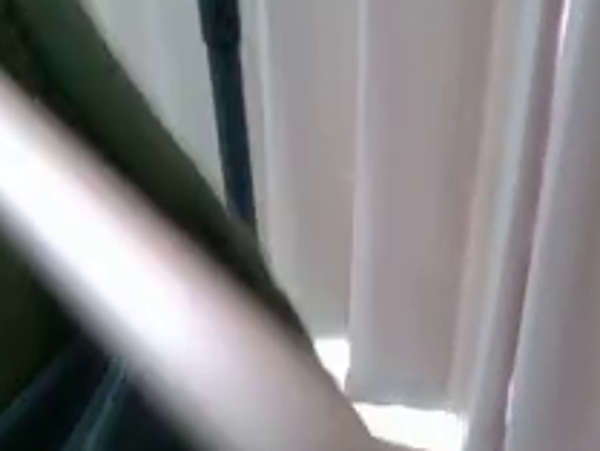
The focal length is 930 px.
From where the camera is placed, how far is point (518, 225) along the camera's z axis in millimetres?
885

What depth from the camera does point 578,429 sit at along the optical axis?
3.234 ft

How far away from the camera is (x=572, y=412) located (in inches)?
38.52

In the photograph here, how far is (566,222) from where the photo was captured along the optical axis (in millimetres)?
821

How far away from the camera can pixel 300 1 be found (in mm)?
914

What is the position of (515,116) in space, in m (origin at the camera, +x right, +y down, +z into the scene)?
(0.191, -0.097, 0.821)

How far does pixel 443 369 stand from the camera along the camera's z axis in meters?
1.085

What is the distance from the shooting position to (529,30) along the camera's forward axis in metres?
0.767

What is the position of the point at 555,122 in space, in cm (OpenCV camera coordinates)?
(21.7, -8.9, 77.9)

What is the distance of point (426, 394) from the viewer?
3.725 feet

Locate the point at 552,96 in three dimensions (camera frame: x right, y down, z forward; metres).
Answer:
(0.214, -0.110, 0.780)

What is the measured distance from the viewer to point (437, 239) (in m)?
0.956
